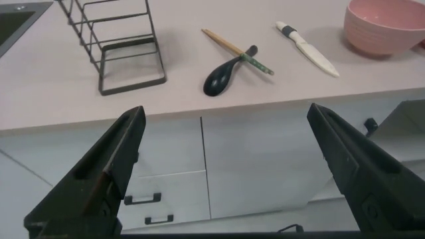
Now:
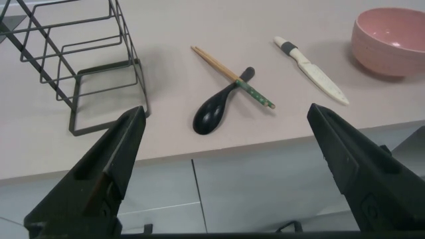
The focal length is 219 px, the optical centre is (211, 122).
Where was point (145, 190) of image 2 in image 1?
[158, 152]
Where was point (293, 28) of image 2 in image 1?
[294, 16]
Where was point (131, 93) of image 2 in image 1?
[149, 65]
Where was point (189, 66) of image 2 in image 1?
[200, 45]
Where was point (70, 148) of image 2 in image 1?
[97, 105]
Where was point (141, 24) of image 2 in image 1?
[156, 11]
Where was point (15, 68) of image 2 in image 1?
[47, 44]
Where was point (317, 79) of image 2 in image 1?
[312, 56]
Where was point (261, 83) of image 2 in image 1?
[264, 57]
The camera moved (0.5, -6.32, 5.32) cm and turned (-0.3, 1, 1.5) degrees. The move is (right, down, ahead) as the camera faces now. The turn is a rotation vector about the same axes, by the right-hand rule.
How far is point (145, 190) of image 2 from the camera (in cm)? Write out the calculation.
Match in image 1: (158, 152)
Lens distortion: small
Corrected for the turn = (158, 152) rotated by (0.3, -1, -1.5) degrees = (155, 152)
Disparity in y = 152 - 190 = -38 px
Pixels from centre = 152 - 122 = 30 px
Depth = (focal length * move down - pixels from centre * move ahead) / disparity = (219 * (-6.32) - 30 * 5.32) / (-38) = (-1384.08 - 159.6) / (-38) = -1543.68 / (-38) = 40.6 cm
